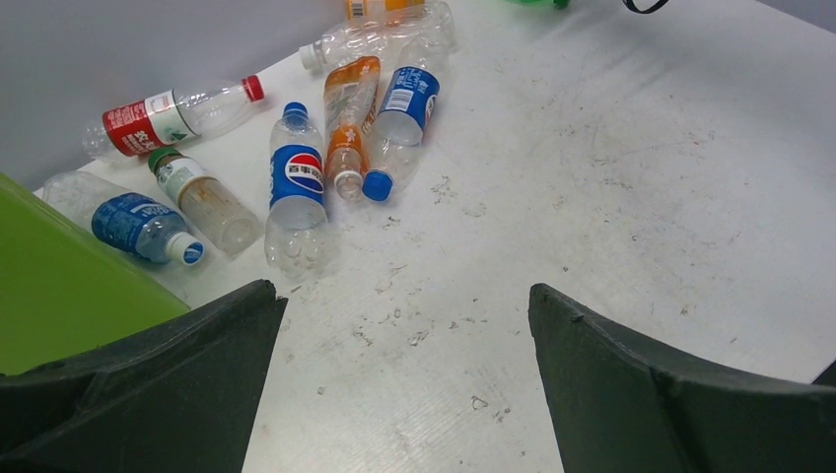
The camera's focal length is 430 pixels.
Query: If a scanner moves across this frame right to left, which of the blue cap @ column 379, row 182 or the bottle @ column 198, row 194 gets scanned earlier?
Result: the blue cap
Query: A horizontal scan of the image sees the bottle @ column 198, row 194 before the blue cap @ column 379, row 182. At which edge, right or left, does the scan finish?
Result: right
